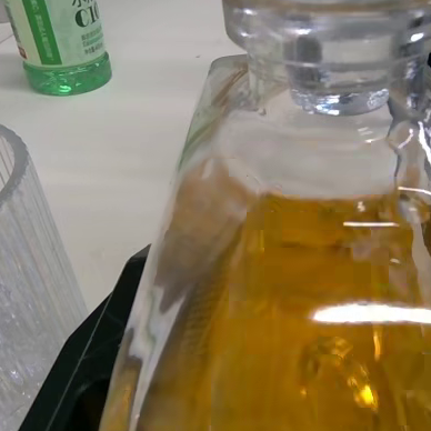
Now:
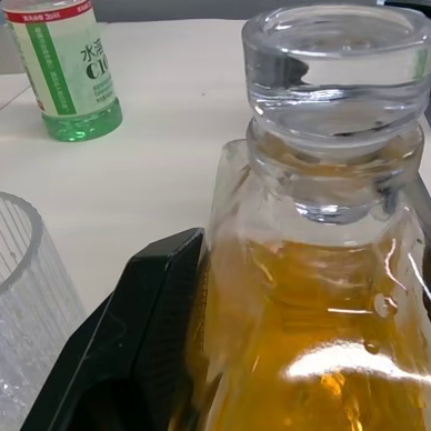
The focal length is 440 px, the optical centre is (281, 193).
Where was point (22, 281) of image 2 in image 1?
[1, 215]
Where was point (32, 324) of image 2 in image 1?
[12, 271]
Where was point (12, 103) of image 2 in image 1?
out of view
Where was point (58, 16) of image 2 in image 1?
out of view
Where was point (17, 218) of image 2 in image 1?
out of view
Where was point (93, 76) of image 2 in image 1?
[83, 23]
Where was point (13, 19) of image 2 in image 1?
out of view
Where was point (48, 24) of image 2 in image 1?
out of view
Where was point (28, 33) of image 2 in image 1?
out of view
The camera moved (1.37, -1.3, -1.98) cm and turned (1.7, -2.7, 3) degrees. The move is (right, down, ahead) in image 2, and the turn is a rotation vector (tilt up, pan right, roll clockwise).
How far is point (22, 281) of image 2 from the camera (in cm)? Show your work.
Match in image 1: (1, 215)
Lens distortion: small
Without the rotation = (1, 215) rotated by (-1.7, 2.7, -3) degrees = (30, 241)
Shift in y = 241 - 281 = -40 px
Pixels from centre = 241 - 193 = 48 px
Depth = (focal length × move down - pixels from centre × move ahead) / shift = (440 × (-1.3) - 48 × (-1.98)) / (-40) = (-572 - (-95.04)) / (-40) = -476.96 / (-40) = 11.9 cm
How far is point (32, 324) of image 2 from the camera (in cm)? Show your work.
Match in image 1: (12, 271)
Lens distortion: small
Without the rotation = (12, 271) rotated by (-1.7, 2.7, -3) degrees = (43, 295)
Shift in y = 295 - 324 = -29 px
Pixels from centre = 295 - 193 = 102 px
Depth = (focal length × move down - pixels from centre × move ahead) / shift = (440 × (-1.3) - 102 × (-1.98)) / (-29) = (-572 - (-201.96)) / (-29) = -370.04 / (-29) = 12.8 cm
